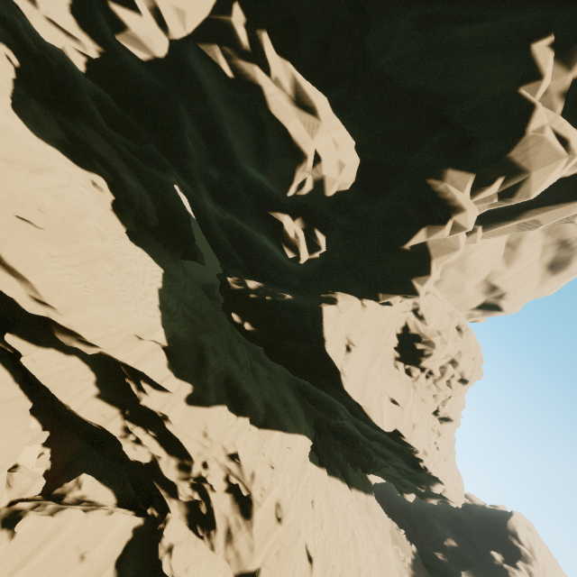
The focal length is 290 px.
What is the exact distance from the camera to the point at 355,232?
1495 cm

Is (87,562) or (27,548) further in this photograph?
(87,562)

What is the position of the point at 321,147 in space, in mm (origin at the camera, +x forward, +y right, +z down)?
(10125, 1155, -4952)

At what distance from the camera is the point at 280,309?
567 inches

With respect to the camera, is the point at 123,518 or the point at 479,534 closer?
the point at 123,518

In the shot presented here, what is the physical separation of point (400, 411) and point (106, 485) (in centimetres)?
1386

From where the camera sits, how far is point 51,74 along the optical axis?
11930 mm

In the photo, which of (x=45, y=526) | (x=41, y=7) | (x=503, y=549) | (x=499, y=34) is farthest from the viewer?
(x=503, y=549)

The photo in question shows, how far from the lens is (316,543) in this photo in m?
14.5

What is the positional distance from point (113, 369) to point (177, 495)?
19.9ft

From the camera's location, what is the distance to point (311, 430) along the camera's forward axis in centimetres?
2069

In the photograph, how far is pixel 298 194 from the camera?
1288cm

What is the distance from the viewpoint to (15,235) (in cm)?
898

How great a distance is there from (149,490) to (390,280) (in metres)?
15.4

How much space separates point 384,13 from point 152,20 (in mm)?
8743

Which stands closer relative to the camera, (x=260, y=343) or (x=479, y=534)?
(x=260, y=343)

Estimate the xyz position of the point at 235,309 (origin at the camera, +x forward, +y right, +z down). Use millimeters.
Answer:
(14211, -2598, 1044)

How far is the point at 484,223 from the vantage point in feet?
56.1

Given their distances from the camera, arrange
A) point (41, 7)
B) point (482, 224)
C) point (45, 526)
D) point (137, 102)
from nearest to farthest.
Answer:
point (41, 7) → point (45, 526) → point (137, 102) → point (482, 224)

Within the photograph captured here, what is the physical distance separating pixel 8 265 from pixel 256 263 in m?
11.4

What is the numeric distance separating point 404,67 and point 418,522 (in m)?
74.2

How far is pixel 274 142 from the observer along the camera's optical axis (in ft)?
34.9

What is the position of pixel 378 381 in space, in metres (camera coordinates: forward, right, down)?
(14.31, 4.45, 4.63)
